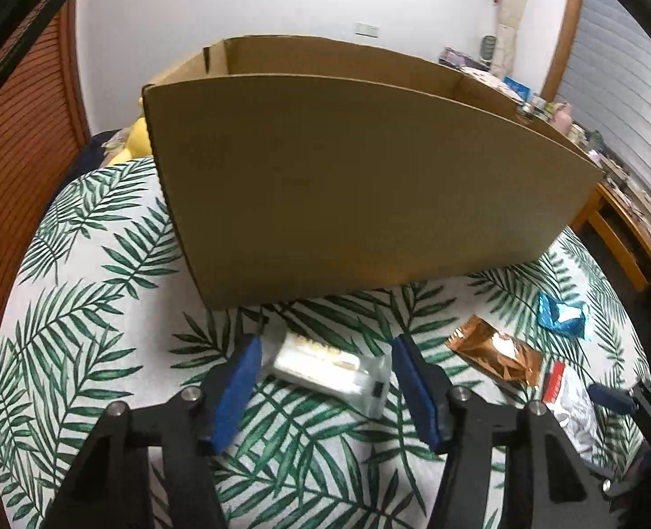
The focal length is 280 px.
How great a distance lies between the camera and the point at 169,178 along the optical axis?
3.05 inches

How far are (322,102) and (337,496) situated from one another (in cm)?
15.6

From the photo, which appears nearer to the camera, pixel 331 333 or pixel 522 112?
pixel 331 333

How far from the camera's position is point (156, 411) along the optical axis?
6.5 cm

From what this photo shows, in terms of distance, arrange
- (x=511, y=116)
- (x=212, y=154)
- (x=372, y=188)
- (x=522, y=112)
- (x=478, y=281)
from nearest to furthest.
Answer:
(x=212, y=154) < (x=372, y=188) < (x=478, y=281) < (x=511, y=116) < (x=522, y=112)

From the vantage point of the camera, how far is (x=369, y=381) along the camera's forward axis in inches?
4.94

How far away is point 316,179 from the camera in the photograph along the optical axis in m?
0.093

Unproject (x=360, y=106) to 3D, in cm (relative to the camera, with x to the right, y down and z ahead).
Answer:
(1.0, -4.8, 7.3)

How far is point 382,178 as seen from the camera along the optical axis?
99 millimetres

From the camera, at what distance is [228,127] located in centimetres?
7.0

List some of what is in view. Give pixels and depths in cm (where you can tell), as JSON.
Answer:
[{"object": "foil packet", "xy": [494, 352], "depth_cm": 14.0}, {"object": "clear packet", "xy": [331, 367]}, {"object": "cardboard box", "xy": [353, 182], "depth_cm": 9.8}, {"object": "crumpled wrapper", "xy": [561, 316], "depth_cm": 17.1}]

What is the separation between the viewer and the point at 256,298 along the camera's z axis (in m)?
0.148

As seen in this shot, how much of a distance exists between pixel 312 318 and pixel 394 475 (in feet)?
0.325

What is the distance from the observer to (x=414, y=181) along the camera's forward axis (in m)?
0.103

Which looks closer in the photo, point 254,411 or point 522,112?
point 254,411

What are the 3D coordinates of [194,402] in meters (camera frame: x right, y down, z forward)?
(-0.039, 0.041, 0.067)

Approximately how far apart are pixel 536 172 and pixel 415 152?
0.284 ft

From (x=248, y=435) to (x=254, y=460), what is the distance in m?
0.012
